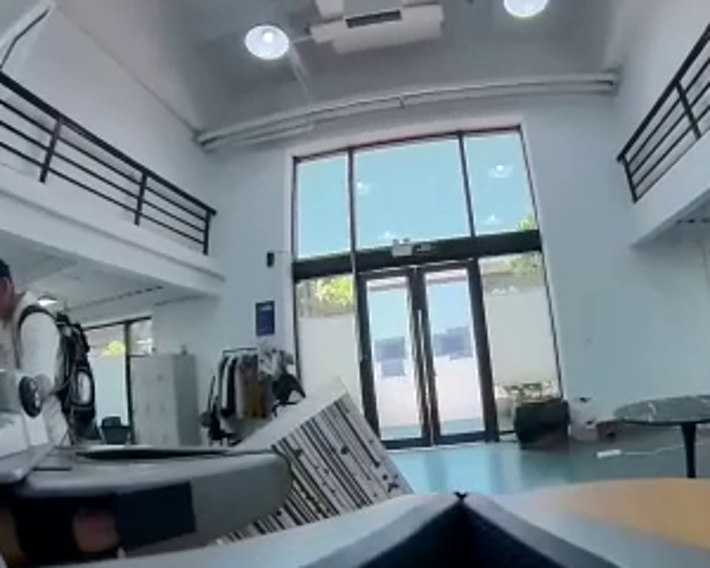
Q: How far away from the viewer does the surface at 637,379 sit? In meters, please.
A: 3.00 m
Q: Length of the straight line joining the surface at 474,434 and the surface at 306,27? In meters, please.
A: 5.18 m
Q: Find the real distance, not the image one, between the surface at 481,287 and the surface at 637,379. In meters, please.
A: 2.14 m
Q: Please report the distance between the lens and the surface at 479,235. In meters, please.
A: 4.18 m
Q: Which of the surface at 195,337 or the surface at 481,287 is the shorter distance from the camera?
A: the surface at 481,287
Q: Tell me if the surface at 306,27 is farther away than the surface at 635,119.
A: yes
